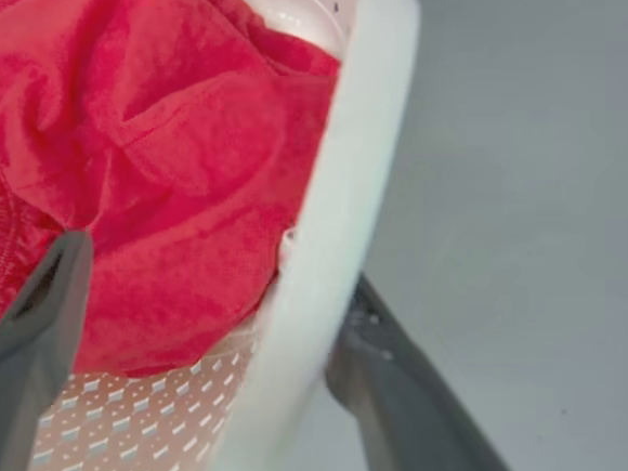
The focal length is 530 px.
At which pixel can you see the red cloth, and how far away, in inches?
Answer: (146, 157), 7.8 in
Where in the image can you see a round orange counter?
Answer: I'd need a view that shows the round orange counter, and this one doesn't.
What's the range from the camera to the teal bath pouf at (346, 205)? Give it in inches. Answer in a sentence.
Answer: I can't tell, because I don't see any teal bath pouf.
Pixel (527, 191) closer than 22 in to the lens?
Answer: Yes
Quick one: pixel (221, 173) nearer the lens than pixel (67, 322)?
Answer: No
